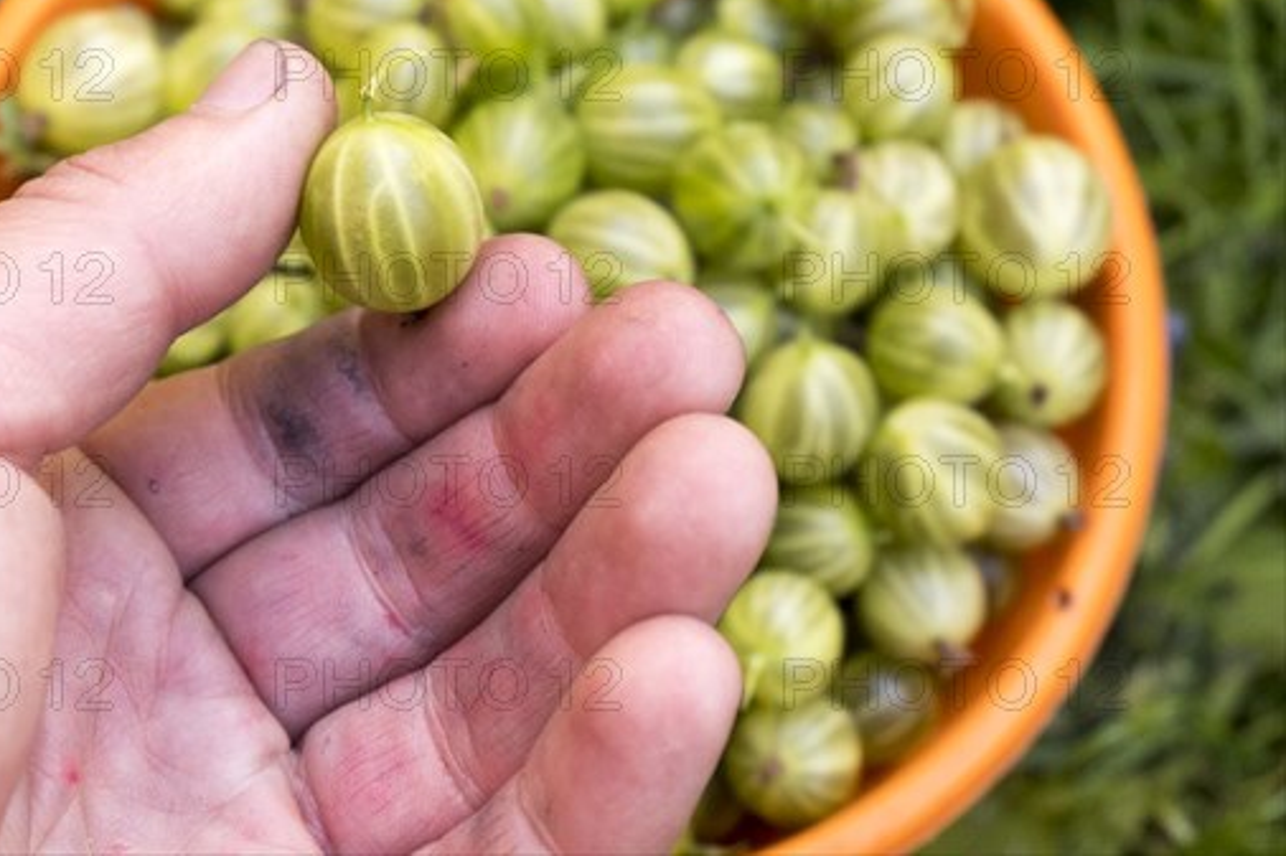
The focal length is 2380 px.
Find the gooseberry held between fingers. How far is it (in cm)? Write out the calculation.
Location: (392, 212)
Edge pixels: (367, 113), (415, 311)
Size in the image = √((415 - 367)² + (311 - 113)²) = 204 px
Physical size ≈ 2.2 cm
Distance from the camera = focal length · physical size / size in the image = 2380 · 2.2 / 204 = 25.7 cm
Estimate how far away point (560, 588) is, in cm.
26.4
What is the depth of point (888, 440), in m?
0.303
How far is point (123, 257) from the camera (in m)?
0.248
